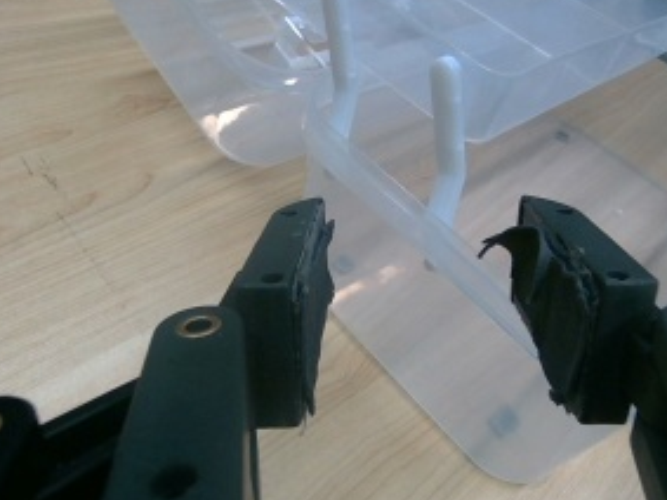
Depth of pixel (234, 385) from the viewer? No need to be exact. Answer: 6 centimetres
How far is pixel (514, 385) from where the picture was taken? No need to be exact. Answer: 26 centimetres
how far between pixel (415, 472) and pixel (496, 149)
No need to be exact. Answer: 26 centimetres
